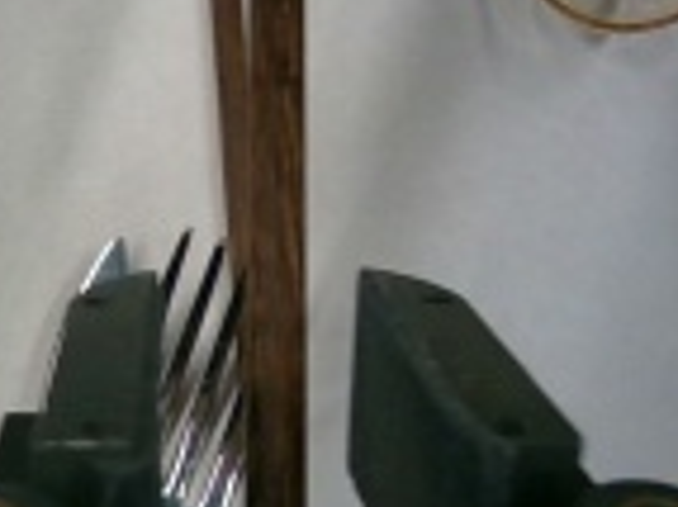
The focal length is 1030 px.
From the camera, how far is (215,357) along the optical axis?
0.17 m

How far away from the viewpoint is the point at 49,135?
0.18 meters

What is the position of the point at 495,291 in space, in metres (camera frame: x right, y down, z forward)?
(0.026, 0.007, 0.183)

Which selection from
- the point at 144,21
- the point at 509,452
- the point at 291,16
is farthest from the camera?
the point at 144,21

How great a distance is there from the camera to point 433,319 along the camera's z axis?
98mm

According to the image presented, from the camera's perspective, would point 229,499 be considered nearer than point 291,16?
No

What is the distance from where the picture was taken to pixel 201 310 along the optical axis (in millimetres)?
172

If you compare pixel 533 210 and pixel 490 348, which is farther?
pixel 533 210

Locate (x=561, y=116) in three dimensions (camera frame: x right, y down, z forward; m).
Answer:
(0.039, -0.025, 0.195)

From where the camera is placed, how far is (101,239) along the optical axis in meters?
0.17

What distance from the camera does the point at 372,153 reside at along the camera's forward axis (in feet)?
0.61

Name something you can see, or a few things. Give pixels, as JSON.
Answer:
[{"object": "chopstick", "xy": [272, 191]}]

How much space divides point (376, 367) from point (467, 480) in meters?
0.03

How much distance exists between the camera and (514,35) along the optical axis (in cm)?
19.8

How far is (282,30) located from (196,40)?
0.224 feet

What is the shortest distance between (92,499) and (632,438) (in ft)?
0.41

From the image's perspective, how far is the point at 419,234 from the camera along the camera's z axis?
184 mm

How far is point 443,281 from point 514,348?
16 mm
